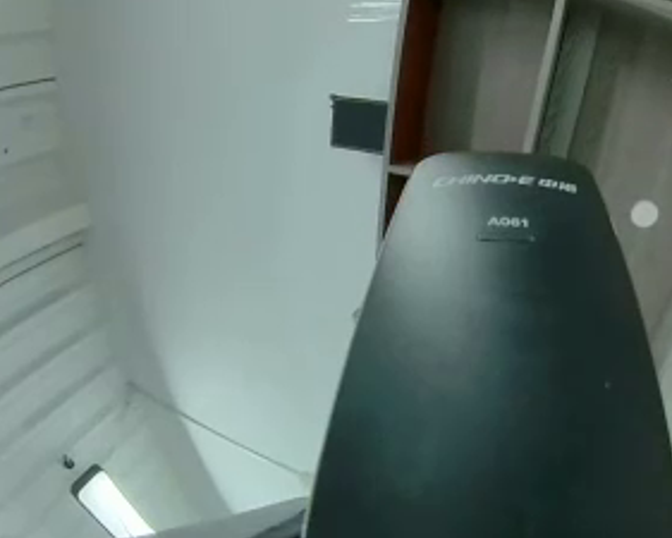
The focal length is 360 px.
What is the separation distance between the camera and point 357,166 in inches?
30.19

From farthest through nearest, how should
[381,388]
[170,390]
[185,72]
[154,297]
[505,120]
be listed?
[170,390], [154,297], [185,72], [505,120], [381,388]

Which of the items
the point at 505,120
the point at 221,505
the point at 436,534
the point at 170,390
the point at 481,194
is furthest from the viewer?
the point at 221,505

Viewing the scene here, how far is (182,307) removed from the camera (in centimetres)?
136.0

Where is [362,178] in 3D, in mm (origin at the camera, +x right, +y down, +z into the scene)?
(50, -191, 772)

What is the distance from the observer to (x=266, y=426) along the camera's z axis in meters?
1.421

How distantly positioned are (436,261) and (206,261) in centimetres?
115.4

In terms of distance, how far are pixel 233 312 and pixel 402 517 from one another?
3.916 feet

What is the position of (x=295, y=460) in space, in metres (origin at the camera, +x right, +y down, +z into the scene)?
(-0.206, 0.779, 1.432)

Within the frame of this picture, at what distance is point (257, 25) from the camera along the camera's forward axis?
2.558 ft

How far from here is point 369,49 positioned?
0.664m

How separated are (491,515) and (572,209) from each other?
89 mm

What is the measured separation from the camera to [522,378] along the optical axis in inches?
2.67

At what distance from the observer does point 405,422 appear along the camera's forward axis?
0.072 metres

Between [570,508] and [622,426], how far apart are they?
2.1 cm

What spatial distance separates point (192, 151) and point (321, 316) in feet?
1.883

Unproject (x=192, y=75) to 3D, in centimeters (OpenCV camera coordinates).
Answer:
(-39.0, -49.3, 93.4)

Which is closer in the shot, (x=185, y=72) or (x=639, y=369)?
(x=639, y=369)

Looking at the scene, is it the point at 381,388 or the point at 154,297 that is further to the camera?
the point at 154,297

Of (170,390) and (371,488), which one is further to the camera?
(170,390)

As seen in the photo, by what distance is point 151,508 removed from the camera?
7.606 ft

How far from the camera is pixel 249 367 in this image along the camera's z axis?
128.3 centimetres

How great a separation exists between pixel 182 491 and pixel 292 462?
174.9cm
